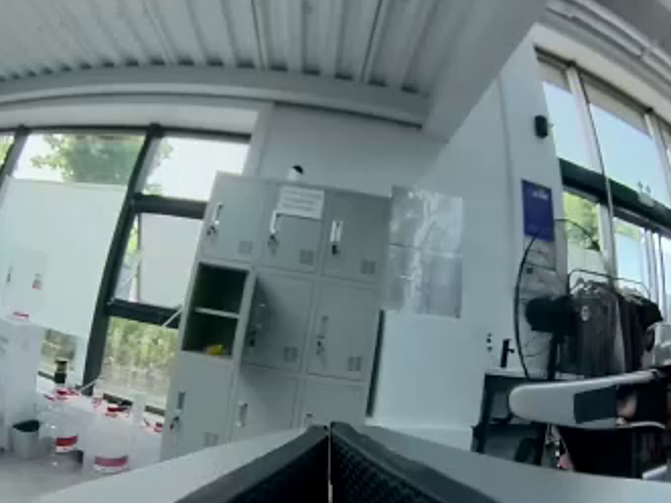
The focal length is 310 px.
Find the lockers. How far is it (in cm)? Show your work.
Pixel: (309, 311)
Endpoints: (185, 310), (376, 336)
Span in the image = √((376 - 185)² + (336 - 310)²) = 193 px
Real span ≈ 89.8 cm
Distance from the camera = focal length · real span / span in the image = 310 · 89.8 / 193 = 144.2 cm
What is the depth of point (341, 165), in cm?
197.9
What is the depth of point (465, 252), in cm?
192.0
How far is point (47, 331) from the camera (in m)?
2.02
